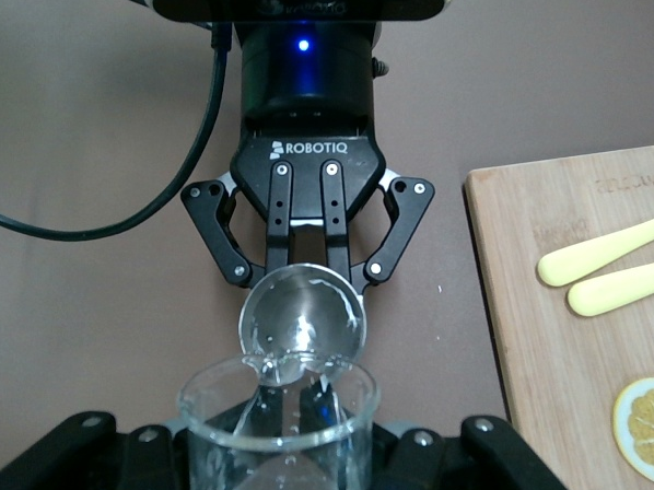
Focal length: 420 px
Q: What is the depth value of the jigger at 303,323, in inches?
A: Maybe 7.1 inches.
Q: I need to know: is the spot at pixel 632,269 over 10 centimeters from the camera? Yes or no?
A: yes
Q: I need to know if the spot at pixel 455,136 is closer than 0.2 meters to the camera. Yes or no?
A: no
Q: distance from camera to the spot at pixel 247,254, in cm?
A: It's about 32.7 centimeters away.
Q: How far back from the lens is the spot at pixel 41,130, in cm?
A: About 38.5 centimeters from the camera.
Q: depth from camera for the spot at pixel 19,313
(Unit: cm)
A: It's 33.7 centimeters away.
